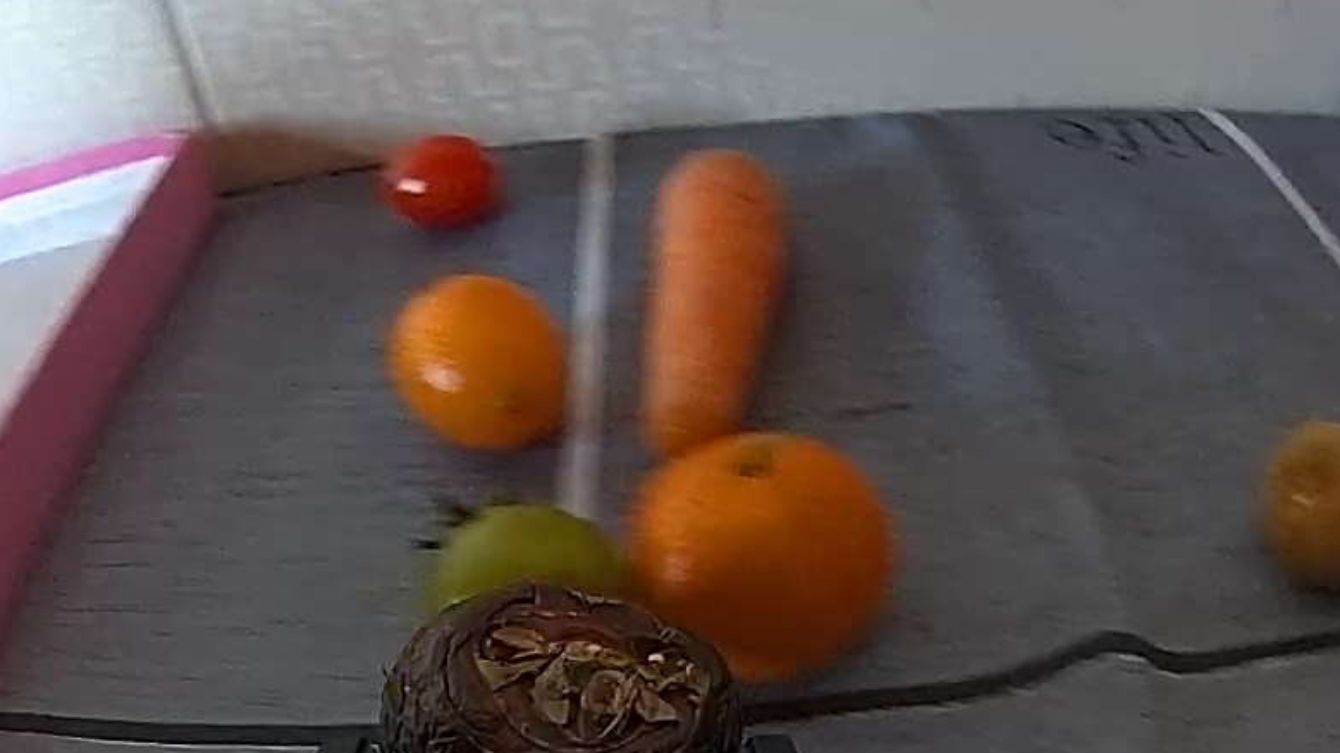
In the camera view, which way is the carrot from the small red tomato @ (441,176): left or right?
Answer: right
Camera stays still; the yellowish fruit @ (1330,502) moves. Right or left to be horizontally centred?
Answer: left
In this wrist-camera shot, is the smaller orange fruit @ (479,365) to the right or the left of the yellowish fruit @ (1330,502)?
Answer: left
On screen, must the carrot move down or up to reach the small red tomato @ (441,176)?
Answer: up
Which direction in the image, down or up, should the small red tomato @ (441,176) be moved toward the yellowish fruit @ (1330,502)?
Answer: down
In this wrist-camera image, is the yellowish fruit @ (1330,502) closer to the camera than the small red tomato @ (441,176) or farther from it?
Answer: closer
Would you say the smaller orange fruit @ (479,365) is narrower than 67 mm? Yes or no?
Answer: Yes
